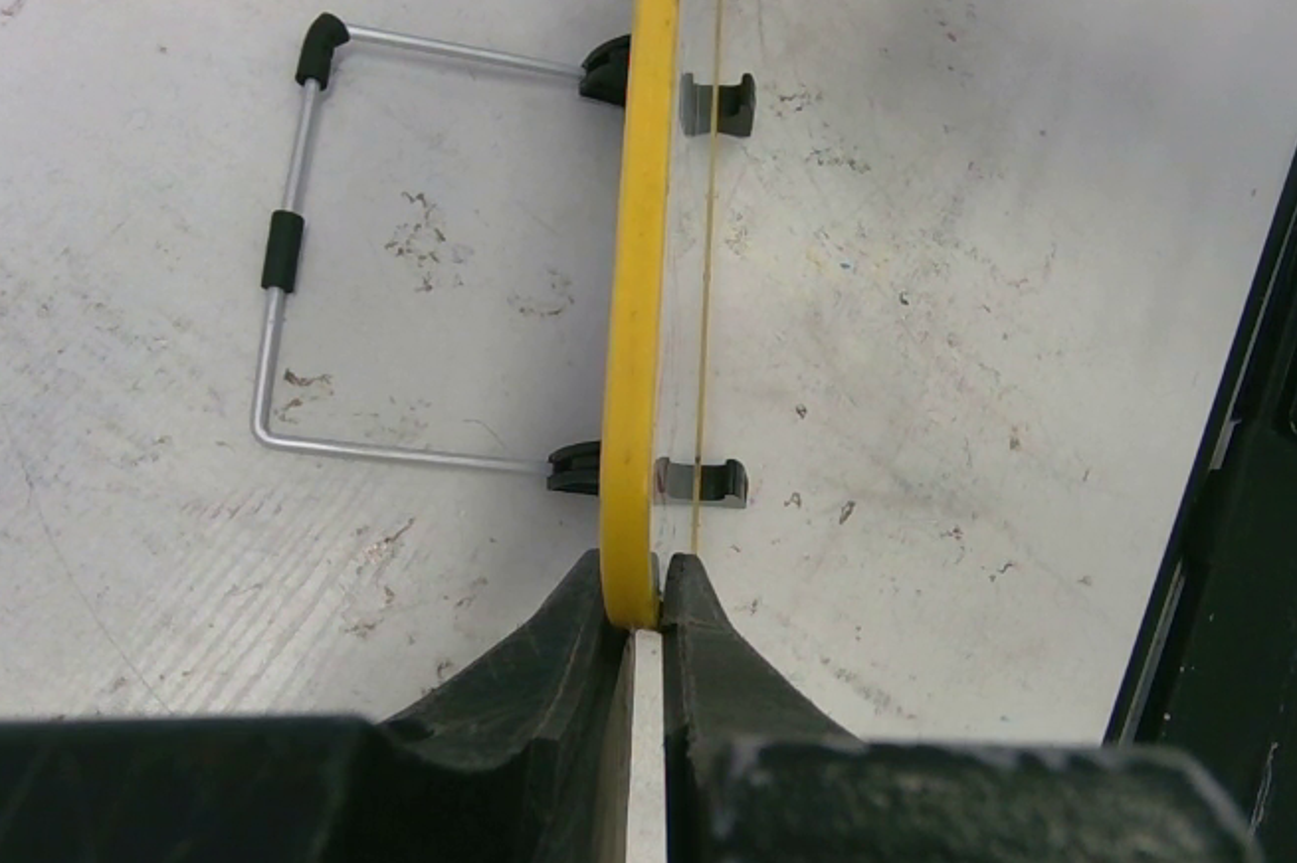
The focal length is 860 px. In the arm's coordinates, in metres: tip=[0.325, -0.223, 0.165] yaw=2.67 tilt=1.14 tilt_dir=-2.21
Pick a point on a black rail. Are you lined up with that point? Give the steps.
Black rail: pixel (1286, 523)
Spot straight below the gripper: (499, 617)
Offset right in the image ≈ 0.392 m
Offset up in the image ≈ 0.059 m
Image right, in the arm's axes = (cos(yaw), sin(yaw)) = (cos(2.67), sin(2.67)) = (-0.891, 0.454)
Image up, in the arm's axes = (-sin(yaw), cos(yaw)) = (-0.454, -0.891)
Move = offset right * image right + offset up * image up = 0.392 * (-0.891, 0.454) + 0.059 * (-0.454, -0.891) = (-0.376, 0.125) m
Target = tip + move = (0.325, -0.223) + (-0.376, 0.125) = (-0.051, -0.098) m
Length of the move = sqrt((-0.376)^2 + 0.125^2) = 0.396 m
Lined up (within 0.02 m)? 0.396 >= 0.02, so no
